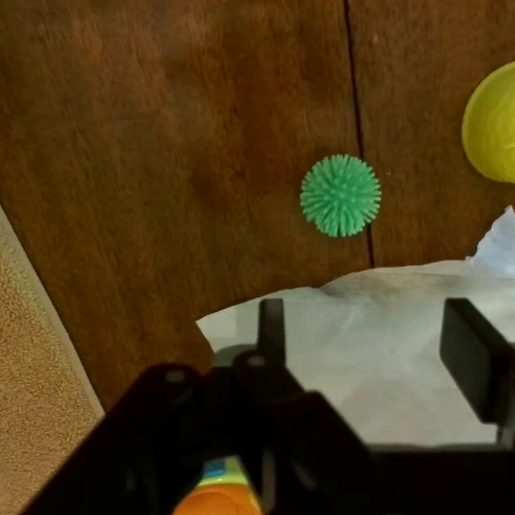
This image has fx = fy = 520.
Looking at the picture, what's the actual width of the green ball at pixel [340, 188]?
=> 4.0 cm
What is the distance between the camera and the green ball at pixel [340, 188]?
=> 26.7 cm
